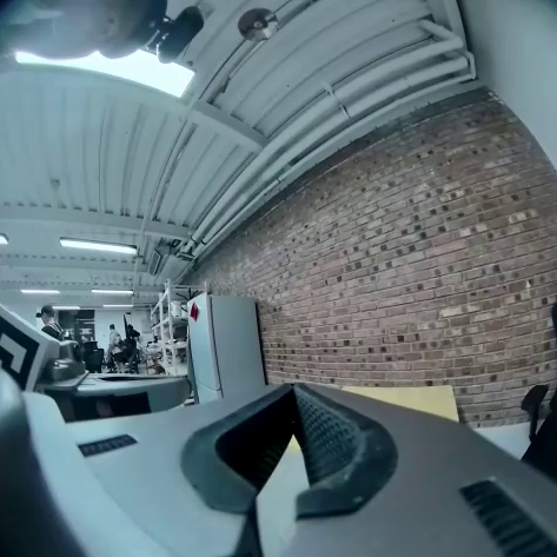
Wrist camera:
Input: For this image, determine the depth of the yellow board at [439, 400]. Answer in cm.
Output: 55.5 cm
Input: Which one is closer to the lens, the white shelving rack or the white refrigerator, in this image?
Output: The white refrigerator
